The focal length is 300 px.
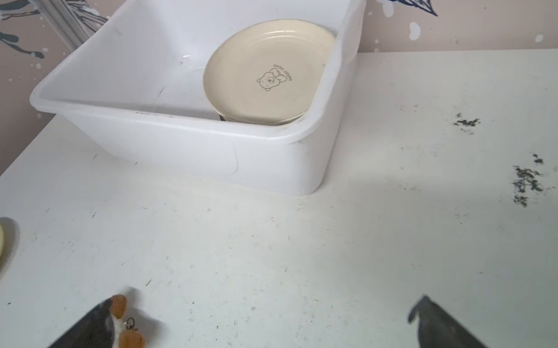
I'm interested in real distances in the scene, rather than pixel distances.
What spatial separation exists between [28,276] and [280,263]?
0.355 metres

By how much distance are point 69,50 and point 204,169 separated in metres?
0.598

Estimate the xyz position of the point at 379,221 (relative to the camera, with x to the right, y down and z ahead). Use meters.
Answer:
(0.110, 0.047, 0.349)

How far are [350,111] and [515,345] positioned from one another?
29.1 cm

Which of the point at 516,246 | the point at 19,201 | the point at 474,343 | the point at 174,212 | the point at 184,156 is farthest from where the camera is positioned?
the point at 19,201

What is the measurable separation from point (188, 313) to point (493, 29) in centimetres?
54.4

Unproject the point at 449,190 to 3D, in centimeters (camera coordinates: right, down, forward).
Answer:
(18.8, 1.6, 35.0)

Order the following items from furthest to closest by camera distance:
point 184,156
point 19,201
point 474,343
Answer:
point 19,201
point 184,156
point 474,343

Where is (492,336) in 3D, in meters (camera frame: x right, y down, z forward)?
(0.178, 0.126, 0.276)

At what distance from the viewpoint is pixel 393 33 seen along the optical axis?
1.606ft

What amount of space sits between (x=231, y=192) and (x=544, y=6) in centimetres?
48.2

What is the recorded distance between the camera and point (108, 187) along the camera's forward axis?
0.475 metres

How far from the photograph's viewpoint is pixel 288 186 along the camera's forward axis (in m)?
0.360

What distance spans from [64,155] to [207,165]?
36.0 cm

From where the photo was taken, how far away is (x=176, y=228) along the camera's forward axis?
405 millimetres

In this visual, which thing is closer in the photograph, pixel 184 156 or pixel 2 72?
pixel 184 156

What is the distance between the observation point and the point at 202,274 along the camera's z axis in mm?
363

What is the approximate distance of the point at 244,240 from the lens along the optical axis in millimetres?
373

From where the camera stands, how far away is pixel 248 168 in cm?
34.3

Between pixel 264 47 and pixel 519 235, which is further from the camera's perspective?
pixel 264 47

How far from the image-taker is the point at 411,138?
15.67 inches

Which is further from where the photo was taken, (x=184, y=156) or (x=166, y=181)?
(x=166, y=181)

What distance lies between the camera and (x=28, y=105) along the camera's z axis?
647 millimetres
